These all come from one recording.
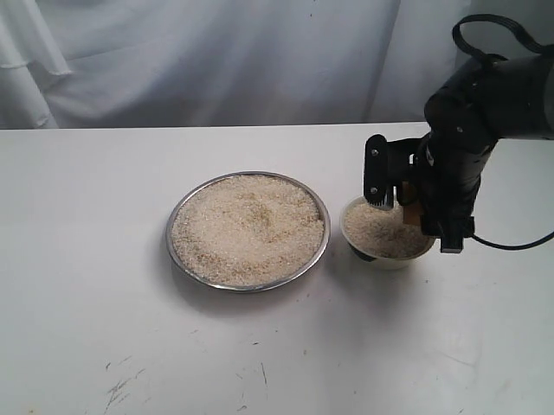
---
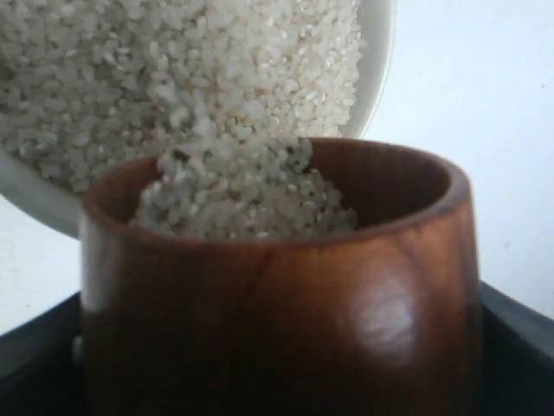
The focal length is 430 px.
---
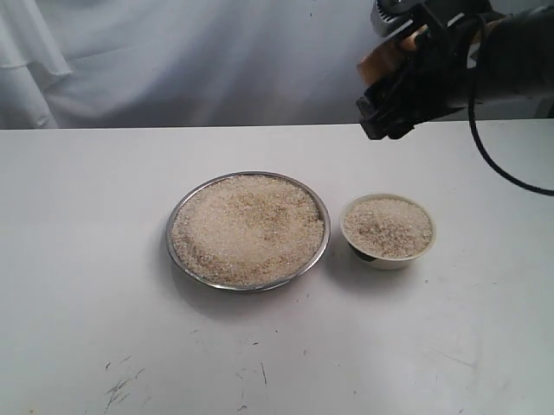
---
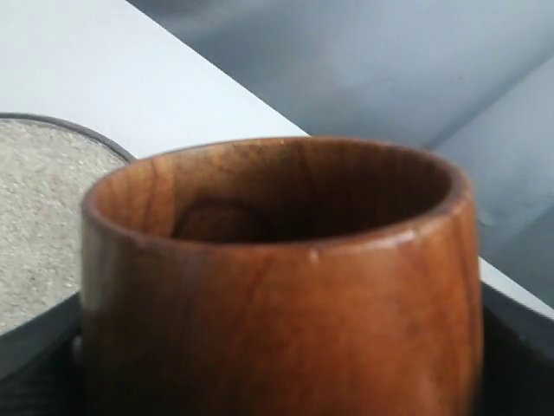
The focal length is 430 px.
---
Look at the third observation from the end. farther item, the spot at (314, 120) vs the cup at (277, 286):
the spot at (314, 120)
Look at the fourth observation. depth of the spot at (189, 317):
0.062 m
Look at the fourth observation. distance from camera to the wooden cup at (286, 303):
0.060 m
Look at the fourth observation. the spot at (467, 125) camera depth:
0.613 m
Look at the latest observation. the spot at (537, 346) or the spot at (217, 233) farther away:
the spot at (217, 233)
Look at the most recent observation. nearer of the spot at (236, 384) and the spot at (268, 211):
the spot at (236, 384)
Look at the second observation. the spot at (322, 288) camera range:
0.060 m
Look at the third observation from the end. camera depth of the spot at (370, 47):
0.143 m
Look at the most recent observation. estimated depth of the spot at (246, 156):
0.124 m
